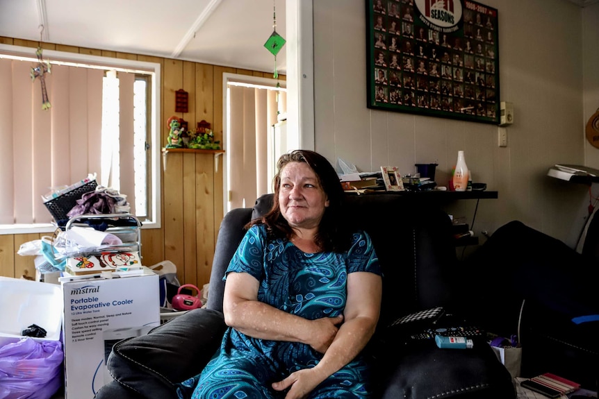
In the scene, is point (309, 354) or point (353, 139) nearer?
point (309, 354)

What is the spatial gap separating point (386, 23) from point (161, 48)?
217cm

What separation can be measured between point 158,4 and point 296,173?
6.42ft

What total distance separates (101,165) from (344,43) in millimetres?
2478

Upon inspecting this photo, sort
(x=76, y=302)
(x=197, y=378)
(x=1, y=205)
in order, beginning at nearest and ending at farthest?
(x=197, y=378), (x=76, y=302), (x=1, y=205)

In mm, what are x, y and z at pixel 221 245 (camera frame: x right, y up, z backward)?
(-314, -184, -1624)

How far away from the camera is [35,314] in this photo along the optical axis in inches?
84.2

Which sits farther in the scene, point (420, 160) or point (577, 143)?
point (577, 143)

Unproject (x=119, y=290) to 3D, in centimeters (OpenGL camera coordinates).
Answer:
(-88, -45, -199)

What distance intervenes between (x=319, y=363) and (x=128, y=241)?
1.75 m

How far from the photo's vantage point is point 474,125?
2592mm

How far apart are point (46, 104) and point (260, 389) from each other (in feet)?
9.42

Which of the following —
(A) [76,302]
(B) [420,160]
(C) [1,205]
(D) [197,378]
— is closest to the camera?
(D) [197,378]

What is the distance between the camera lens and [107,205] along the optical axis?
2.51 m

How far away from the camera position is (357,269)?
4.52 ft

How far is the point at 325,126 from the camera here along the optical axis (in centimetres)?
205

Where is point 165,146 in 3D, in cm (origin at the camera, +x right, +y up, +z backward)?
(-124, 49, -372)

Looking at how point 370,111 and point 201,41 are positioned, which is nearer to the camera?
point 370,111

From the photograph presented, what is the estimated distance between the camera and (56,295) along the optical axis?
2.21 metres

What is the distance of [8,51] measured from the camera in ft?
10.4

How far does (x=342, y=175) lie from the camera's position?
196 centimetres

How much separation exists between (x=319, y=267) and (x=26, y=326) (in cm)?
168

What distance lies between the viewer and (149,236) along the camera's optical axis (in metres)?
3.65
